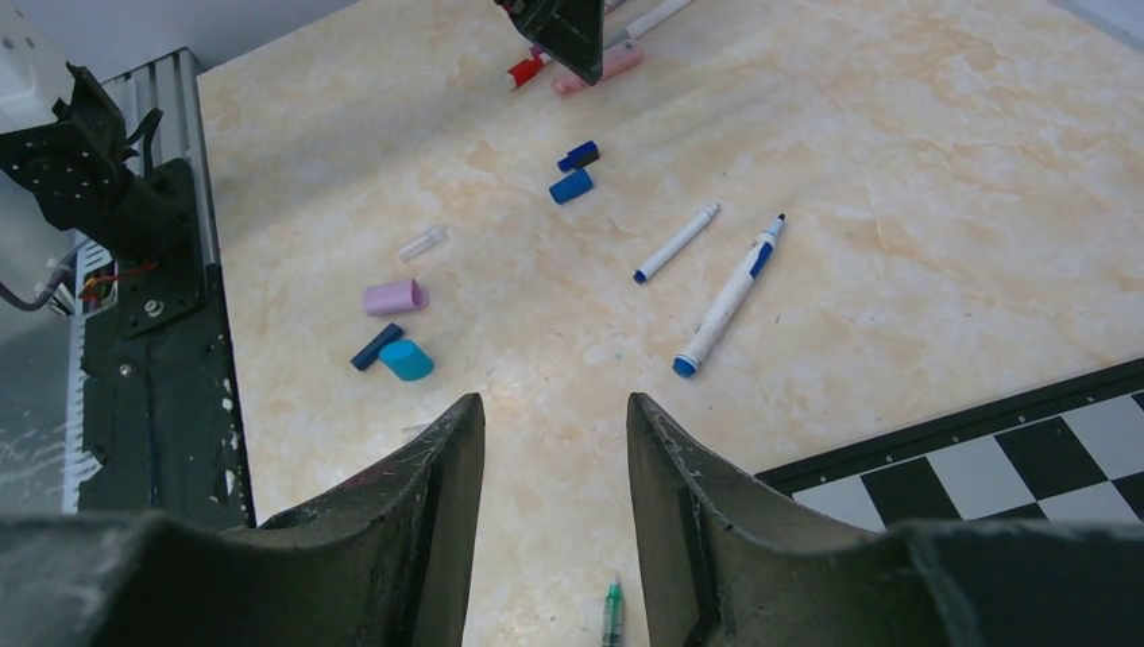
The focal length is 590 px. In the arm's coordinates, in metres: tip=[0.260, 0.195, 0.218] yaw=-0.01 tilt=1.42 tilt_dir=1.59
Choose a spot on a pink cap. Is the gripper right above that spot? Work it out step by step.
Pink cap: pixel (394, 297)
Spot straight below the gripper: (624, 554)
Error right in the image ≈ -0.155 m
Error up in the image ≈ 0.177 m
Image right, in the arm's axes = (cos(yaw), sin(yaw)) = (cos(-0.01), sin(-0.01)) = (1.000, -0.010)
Image up, in the arm's axes = (-sin(yaw), cos(yaw)) = (0.010, 1.000)
Move = error right · image right + error up · image up = -0.155 · (1.000, -0.010) + 0.177 · (0.010, 1.000) = (-0.153, 0.179) m
Target = tip + move = (0.260, 0.195) + (-0.153, 0.179) = (0.107, 0.374) m
Distance to move = √((-0.153)² + 0.179²) = 0.235 m
Lined up (within 0.02 m)? 0.235 ≥ 0.02, so no
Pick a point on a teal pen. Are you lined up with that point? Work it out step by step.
Teal pen: pixel (613, 603)
Spot straight below the gripper: (624, 554)
Error right in the image ≈ -0.007 m
Error up in the image ≈ -0.025 m
Image right, in the arm's axes = (cos(yaw), sin(yaw)) = (cos(-0.01), sin(-0.01)) = (1.000, -0.010)
Image up, in the arm's axes = (-sin(yaw), cos(yaw)) = (0.010, 1.000)
Move = error right · image right + error up · image up = -0.007 · (1.000, -0.010) + (-0.025) · (0.010, 1.000) = (-0.007, -0.025) m
Target = tip + move = (0.260, 0.195) + (-0.007, -0.025) = (0.253, 0.170) m
Distance to move = √((-0.007)² + (-0.025)²) = 0.026 m
Lined up (within 0.02 m)? 0.026 ≥ 0.02, so no
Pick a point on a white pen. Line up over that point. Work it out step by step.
White pen: pixel (700, 221)
Spot straight below the gripper: (624, 554)
Error right in the image ≈ 0.067 m
Error up in the image ≈ 0.220 m
Image right, in the arm's axes = (cos(yaw), sin(yaw)) = (cos(-0.01), sin(-0.01)) = (1.000, -0.010)
Image up, in the arm's axes = (-sin(yaw), cos(yaw)) = (0.010, 1.000)
Move = error right · image right + error up · image up = 0.067 · (1.000, -0.010) + 0.220 · (0.010, 1.000) = (0.069, 0.219) m
Target = tip + move = (0.260, 0.195) + (0.069, 0.219) = (0.329, 0.414) m
Distance to move = √(0.069² + 0.219²) = 0.230 m
Lined up before the move (within 0.02 m)? 0.230 ≥ 0.02, so no
